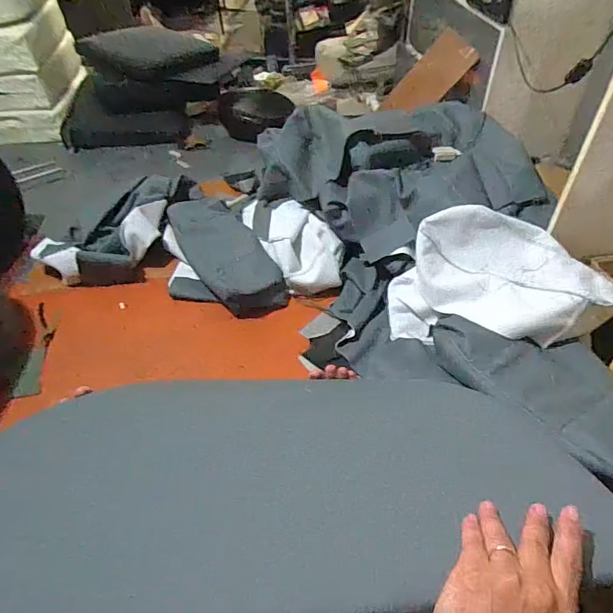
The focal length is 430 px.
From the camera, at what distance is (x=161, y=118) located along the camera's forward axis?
178.6 centimetres

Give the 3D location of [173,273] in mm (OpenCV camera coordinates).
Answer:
(-356, -88, 1170)

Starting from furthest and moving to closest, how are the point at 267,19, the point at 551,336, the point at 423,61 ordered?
1. the point at 267,19
2. the point at 423,61
3. the point at 551,336

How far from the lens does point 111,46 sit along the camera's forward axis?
5.653 feet

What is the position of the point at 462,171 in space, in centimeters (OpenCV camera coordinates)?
(38.3, -33.2, 106.7)

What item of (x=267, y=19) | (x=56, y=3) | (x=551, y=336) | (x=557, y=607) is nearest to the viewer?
(x=557, y=607)

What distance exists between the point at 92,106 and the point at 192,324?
114.6cm

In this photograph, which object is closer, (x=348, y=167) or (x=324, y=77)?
(x=348, y=167)

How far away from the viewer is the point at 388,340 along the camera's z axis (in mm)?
985

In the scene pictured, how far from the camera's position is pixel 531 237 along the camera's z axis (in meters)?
0.95

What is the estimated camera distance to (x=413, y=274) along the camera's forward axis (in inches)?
41.61

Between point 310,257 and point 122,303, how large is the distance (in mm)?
494

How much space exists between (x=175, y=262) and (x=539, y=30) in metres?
1.10

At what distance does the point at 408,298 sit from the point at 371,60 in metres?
1.39

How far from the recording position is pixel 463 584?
1.023 ft

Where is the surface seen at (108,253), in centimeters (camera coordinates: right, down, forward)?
(-50.8, -13.6, 112.8)

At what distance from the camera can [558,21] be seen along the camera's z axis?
1071 mm

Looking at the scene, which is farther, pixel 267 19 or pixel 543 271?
pixel 267 19

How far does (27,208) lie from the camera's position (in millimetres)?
1259

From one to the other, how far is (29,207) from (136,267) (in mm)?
399

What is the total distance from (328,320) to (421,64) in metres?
0.93

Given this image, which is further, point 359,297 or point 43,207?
point 43,207

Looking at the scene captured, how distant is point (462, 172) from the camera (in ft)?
3.50
